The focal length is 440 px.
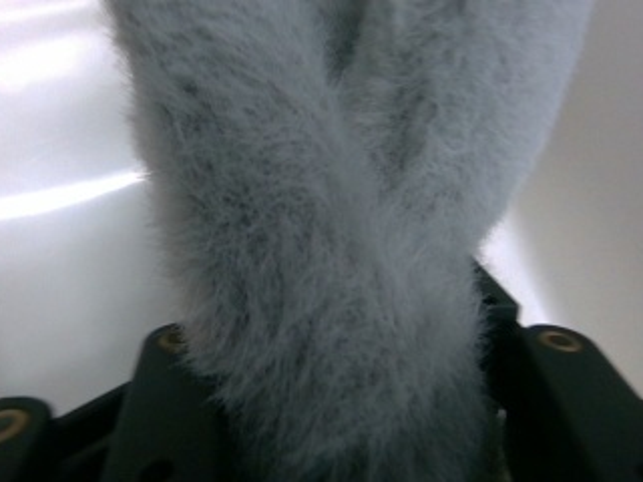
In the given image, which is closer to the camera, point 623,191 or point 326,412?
point 326,412

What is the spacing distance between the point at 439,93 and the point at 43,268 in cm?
12.4

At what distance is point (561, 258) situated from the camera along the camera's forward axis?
17.9 centimetres

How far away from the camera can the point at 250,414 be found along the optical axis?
0.063m

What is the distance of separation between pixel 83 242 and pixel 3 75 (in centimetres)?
5.9

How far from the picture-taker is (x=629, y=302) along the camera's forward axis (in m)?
0.177

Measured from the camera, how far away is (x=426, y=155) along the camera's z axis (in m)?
0.072

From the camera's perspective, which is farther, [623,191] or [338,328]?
[623,191]

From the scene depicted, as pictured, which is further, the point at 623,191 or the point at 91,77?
the point at 623,191

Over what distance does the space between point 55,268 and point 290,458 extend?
106mm

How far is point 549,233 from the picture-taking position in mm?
178

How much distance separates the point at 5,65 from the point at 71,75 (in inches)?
0.77

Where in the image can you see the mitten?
(330, 231)

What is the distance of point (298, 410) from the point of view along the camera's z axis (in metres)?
0.063

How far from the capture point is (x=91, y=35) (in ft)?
0.468

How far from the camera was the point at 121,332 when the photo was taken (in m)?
0.134

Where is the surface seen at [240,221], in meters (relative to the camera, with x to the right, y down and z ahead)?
(-0.012, -0.003, 0.062)

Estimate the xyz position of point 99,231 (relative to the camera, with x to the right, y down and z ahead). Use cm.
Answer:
(-7.1, -0.3, 13.6)
